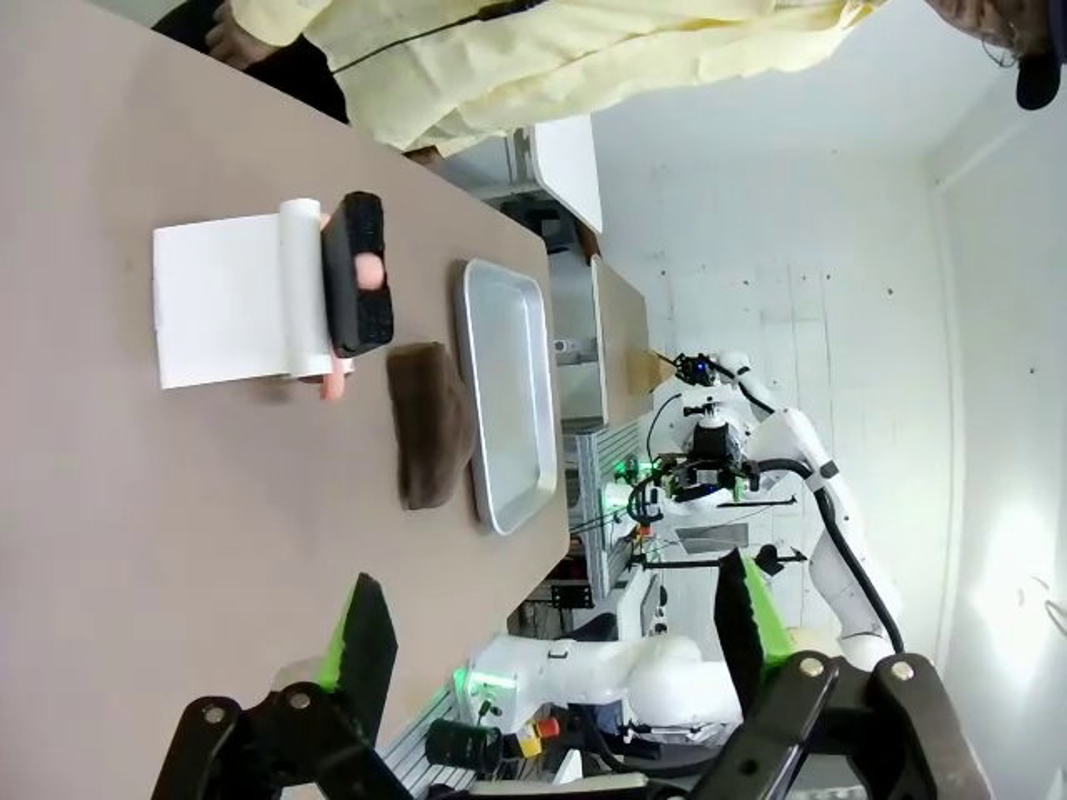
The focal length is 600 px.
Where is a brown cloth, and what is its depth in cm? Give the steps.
Location: (435, 420)
Edge pixels: (426, 344), (444, 502)
Span in the image = √((444 - 426)² + (502 - 344)²) = 159 px
True span ≈ 16.8 cm
Depth = focal length · true span / span in the image = 600 · 16.8 / 159 = 63.4 cm
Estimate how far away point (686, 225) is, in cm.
393.8
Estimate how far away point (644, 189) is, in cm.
400.8
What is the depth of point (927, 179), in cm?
315.6
